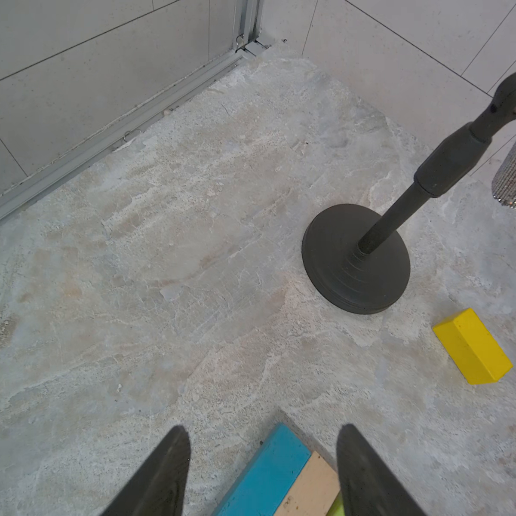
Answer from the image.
Q1. Which side of the fingers is the blue block on, and how far over? Answer in m. Leave out the unit. Use signs: + is right.
A1. -0.003

Q2. If the end effector travels 0.1 meters straight along where it's pointed, does it stop short of the blue block?
A2. no

